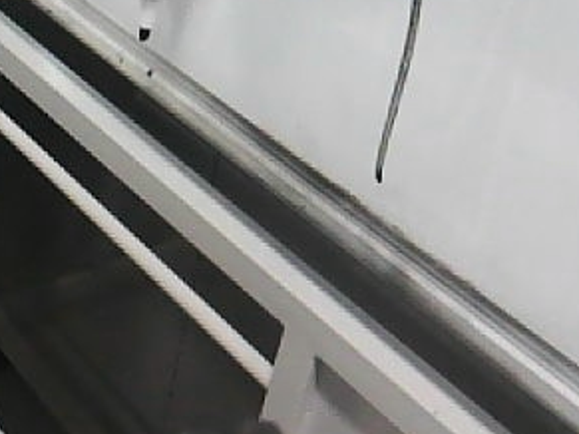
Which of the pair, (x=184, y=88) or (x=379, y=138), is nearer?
(x=379, y=138)

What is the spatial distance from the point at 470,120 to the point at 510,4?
3.9 centimetres

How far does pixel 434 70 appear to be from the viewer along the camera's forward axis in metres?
0.325

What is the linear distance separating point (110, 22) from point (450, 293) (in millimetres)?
223

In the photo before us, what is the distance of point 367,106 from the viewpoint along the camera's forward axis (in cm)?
35.1

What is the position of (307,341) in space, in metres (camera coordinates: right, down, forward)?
(0.007, 0.052, 0.404)

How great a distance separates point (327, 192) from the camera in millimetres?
377

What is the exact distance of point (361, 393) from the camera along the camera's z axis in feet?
1.268

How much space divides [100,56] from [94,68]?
1.5 centimetres

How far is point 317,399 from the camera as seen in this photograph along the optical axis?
419 millimetres

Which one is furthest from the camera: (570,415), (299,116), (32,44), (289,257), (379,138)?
(32,44)

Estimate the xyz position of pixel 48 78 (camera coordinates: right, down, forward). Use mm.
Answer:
(-128, -74, 515)

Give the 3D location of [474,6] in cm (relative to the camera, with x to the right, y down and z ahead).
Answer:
(5.7, -6.5, 30.8)

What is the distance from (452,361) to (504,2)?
0.129 metres

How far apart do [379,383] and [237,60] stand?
0.141 meters

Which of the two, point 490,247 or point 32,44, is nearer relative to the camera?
point 490,247

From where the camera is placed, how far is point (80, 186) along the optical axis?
21.03 inches

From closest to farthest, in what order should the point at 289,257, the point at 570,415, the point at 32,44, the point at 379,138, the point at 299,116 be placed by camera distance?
1. the point at 570,415
2. the point at 379,138
3. the point at 299,116
4. the point at 289,257
5. the point at 32,44

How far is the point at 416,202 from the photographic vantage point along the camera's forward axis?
34.5 cm

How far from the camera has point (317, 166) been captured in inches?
14.88

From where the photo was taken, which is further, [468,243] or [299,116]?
[299,116]

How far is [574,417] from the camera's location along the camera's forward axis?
12.37 inches
